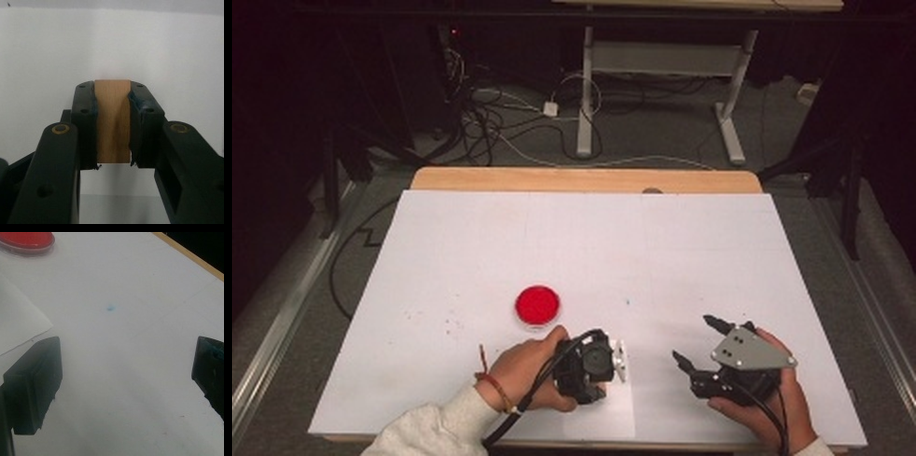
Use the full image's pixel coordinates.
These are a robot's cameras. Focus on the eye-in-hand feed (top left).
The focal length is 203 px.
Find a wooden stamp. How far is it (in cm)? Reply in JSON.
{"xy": [112, 119], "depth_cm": 9.2}
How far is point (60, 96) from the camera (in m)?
0.113
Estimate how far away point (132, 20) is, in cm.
11.0
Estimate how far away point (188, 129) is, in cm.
7.2
